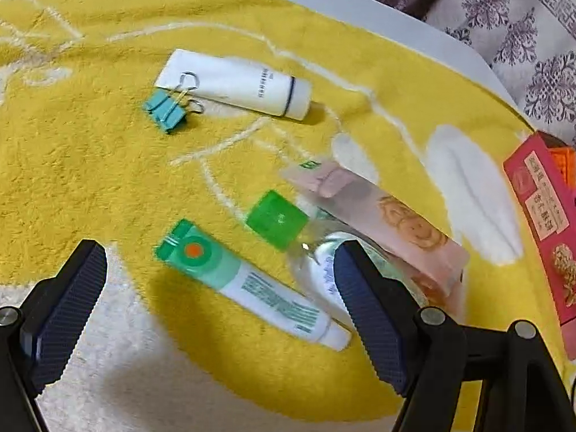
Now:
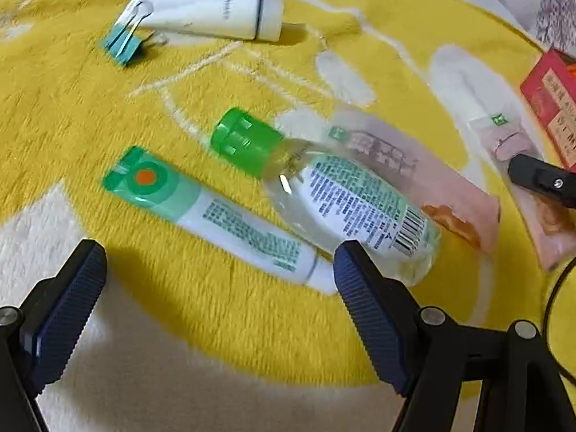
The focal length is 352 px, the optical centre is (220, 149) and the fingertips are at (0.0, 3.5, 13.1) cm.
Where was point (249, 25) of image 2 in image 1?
[279, 104]
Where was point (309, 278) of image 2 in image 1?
[323, 338]
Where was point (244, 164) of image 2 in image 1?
[275, 240]
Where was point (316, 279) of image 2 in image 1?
[328, 339]
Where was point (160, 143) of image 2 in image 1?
[201, 215]
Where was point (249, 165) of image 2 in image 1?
[279, 242]
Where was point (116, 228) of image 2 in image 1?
[165, 292]
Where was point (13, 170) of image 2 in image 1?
[65, 227]
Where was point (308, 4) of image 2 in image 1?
[327, 80]
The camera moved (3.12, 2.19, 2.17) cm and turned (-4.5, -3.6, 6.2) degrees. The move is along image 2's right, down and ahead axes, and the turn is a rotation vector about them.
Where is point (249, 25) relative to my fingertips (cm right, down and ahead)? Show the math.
Match in image 1: (279, 104)
Lens distortion: small
Without the rotation = (279, 104) rotated by (4.5, 3.6, -6.2) degrees = (296, 67)
Shift in x = 296 - 249 = 47 px
Pixels from centre = 296 - 220 = 76 px
Depth = (focal length * move right - pixels from centre * move ahead) / shift = (352 * 3.12 - 76 * 2.17) / 47 = (1098.24 - 164.92) / 47 = 933.32 / 47 = 19.9 cm
Right of the camera ≈ 1.7 cm
Down from the camera ≈ -7.3 cm
Offset = (right, down, depth) - fingertips = (1.7, -7.3, 19.9) - (0.0, 3.5, 13.1) = (1.7, -10.8, 6.8) cm
Between the fingers? no
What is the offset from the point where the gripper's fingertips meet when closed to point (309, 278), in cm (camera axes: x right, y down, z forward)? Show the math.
Match in image 1: (323, 338)
Lens distortion: too large to triangulate
Estimated depth ≈ 11.9 cm
Right of the camera ≈ 3.3 cm
Down from the camera ≈ 4.7 cm
Offset = (right, down, depth) - fingertips = (3.3, 4.7, 11.9) - (0.0, 3.5, 13.1) = (3.3, 1.2, -1.2) cm
Between the fingers? maybe
